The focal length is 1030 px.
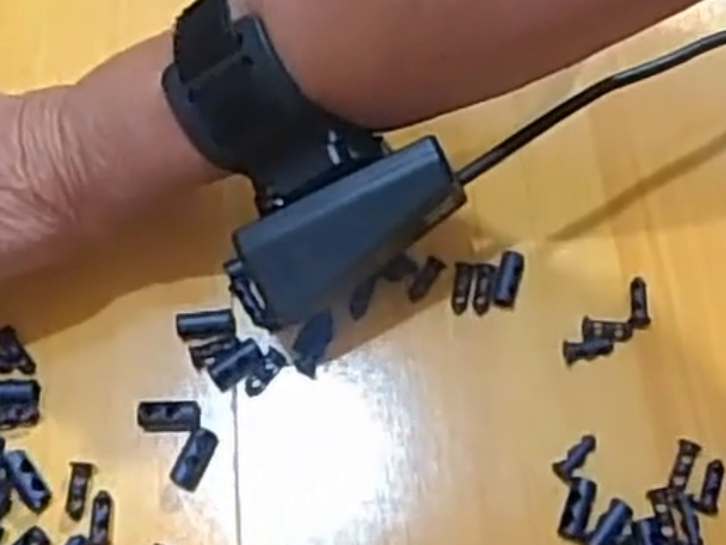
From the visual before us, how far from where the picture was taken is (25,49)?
0.394m

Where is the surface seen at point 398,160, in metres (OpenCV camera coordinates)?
(0.011, -0.034, 0.307)

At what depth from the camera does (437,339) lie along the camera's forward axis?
1.134 feet

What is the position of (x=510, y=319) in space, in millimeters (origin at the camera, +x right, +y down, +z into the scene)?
(50, 15, 346)

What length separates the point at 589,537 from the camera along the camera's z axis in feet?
1.040

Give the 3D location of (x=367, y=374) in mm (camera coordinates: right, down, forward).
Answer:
(2, 33, 343)

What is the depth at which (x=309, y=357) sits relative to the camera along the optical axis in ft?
1.130

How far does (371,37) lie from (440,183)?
5.3 cm

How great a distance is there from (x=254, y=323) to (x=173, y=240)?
0.041 metres

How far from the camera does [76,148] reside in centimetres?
30.9

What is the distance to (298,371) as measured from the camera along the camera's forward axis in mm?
344

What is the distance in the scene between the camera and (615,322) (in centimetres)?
34.2

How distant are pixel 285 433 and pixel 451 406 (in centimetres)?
5.4

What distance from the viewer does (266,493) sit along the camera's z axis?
328 mm

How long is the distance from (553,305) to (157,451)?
13.7 cm

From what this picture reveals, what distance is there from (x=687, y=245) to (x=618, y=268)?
1.06 inches

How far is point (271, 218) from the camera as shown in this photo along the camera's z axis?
31.3 centimetres

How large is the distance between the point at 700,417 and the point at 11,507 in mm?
218
